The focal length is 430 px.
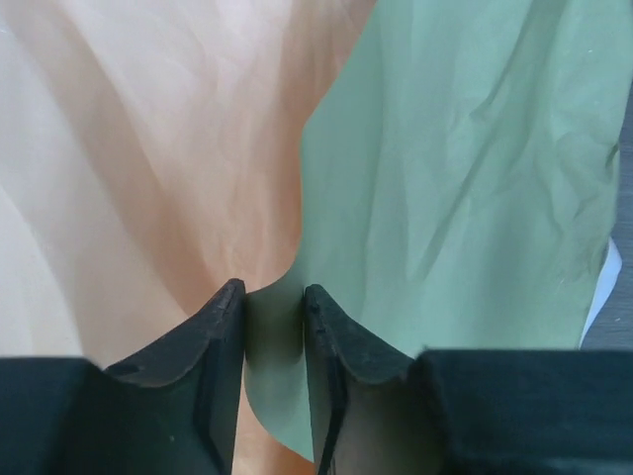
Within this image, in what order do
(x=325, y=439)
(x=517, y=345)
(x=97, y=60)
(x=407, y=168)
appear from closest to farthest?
(x=325, y=439) → (x=97, y=60) → (x=407, y=168) → (x=517, y=345)

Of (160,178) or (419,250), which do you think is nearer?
(160,178)

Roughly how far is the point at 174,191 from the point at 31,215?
6.4cm

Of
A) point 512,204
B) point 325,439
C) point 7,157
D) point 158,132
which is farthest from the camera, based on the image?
point 512,204

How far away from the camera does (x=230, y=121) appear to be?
0.215m

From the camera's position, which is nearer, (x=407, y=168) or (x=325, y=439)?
(x=325, y=439)

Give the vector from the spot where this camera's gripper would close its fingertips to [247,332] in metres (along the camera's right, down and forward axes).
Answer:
(-0.006, 0.010, -0.019)

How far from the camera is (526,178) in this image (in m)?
0.250

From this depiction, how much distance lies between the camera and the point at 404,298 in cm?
23.8

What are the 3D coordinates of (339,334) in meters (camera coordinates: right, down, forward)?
(0.005, 0.021, 0.095)

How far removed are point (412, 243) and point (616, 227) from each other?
17.8 centimetres

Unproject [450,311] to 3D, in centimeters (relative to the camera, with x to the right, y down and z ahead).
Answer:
(7.6, 4.3, 25.3)

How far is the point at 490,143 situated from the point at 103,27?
195 millimetres

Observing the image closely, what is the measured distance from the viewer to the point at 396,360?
80 mm

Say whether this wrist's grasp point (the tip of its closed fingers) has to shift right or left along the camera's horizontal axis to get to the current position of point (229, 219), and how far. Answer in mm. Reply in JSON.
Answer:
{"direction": "left", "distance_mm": 31}

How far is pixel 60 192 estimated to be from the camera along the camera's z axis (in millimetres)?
167

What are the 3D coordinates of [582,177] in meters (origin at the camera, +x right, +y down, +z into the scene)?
(0.151, -0.034, 0.257)

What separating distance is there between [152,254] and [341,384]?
0.161 metres

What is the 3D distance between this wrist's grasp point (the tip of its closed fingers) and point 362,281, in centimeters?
8.2

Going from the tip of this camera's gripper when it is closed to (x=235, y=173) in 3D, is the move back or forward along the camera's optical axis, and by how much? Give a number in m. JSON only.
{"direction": "forward", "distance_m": 0.073}

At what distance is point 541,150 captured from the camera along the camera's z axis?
25.0 cm

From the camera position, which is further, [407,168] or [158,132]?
[407,168]

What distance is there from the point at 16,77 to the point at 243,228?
0.404 ft

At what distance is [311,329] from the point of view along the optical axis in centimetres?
11.7

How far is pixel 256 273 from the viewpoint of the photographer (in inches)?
9.55

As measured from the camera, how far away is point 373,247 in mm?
221

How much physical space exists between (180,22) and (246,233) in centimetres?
10.9
